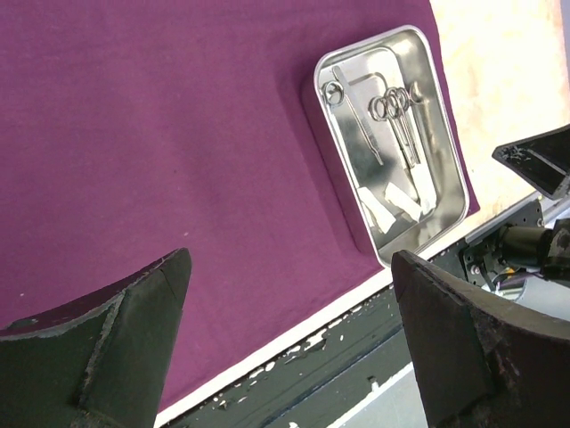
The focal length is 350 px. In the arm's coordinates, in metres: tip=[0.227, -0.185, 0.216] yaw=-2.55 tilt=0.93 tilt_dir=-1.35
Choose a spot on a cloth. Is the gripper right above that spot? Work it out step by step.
Cloth: at (157, 135)
Spot straight below the gripper: (202, 229)
Error right in the image ≈ -0.041 m
Error up in the image ≈ 0.086 m
Image right, in the arm's axes = (cos(yaw), sin(yaw)) = (cos(-2.55), sin(-2.55)) = (-0.830, -0.558)
Image up, in the arm's axes = (-sin(yaw), cos(yaw)) = (0.558, -0.830)
Move = error right * image right + error up * image up = -0.041 * (-0.830, -0.558) + 0.086 * (0.558, -0.830) = (0.082, -0.049) m
Target = tip + move = (0.227, -0.185) + (0.082, -0.049) = (0.309, -0.234) m
Length of the move = sqrt(0.082^2 + (-0.049)^2) = 0.096 m
Lined up (within 0.02 m)? 0.096 >= 0.02, so no
